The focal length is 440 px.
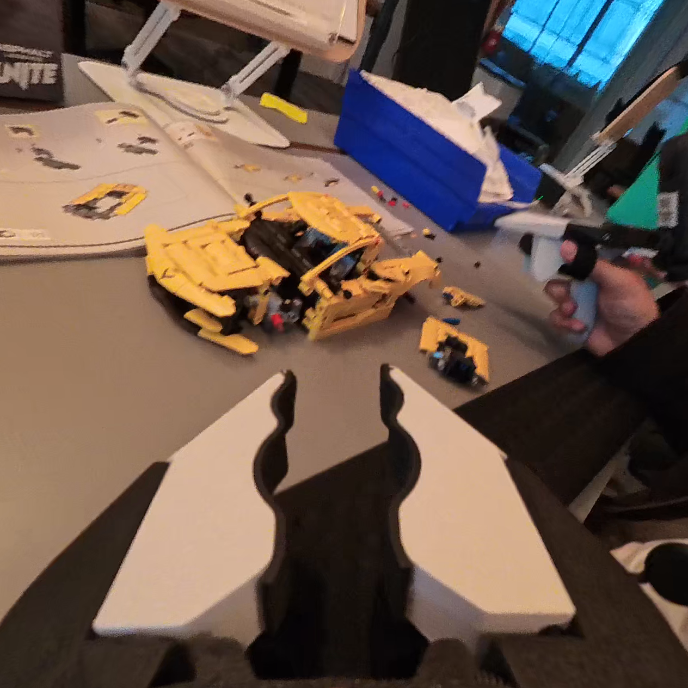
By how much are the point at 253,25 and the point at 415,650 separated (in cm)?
59.4

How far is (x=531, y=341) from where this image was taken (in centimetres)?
51.4

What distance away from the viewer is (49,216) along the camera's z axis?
1.080 feet

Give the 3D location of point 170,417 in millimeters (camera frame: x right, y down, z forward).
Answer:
(-96, 44, 239)

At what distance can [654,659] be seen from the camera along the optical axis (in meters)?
0.053

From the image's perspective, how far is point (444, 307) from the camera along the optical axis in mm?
490

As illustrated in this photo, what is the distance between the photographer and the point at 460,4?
1.559m

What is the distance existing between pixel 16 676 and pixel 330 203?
37.2cm

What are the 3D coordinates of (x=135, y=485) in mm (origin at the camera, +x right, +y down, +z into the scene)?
(-42, 29, 84)

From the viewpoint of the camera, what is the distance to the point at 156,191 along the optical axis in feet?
1.262

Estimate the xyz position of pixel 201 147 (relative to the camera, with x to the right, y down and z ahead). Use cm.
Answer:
(-14.6, -19.0, 48.7)

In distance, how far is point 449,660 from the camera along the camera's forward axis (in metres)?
0.052

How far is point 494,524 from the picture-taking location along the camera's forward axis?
0.245 feet

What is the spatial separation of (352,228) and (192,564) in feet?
1.072

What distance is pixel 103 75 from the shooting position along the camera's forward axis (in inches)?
22.76

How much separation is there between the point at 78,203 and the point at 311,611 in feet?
1.115
